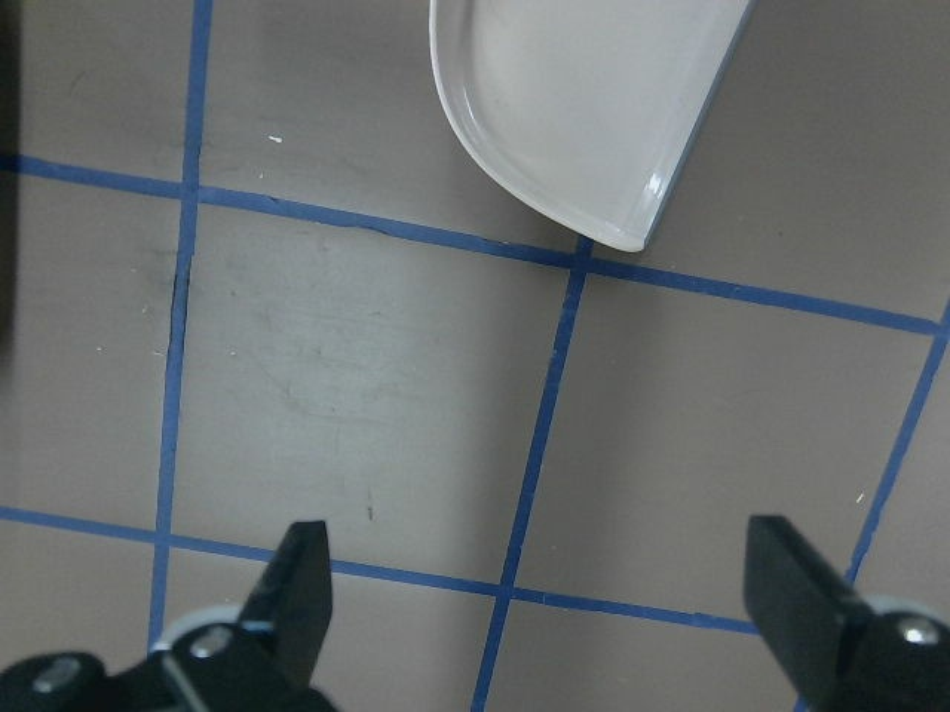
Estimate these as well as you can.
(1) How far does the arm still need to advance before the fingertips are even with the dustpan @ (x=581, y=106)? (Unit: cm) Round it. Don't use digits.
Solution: Twenty-seven centimetres.
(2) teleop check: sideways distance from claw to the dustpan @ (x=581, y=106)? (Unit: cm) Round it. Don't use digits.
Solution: Right four centimetres.
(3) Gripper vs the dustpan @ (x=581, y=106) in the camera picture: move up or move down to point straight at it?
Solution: Up.
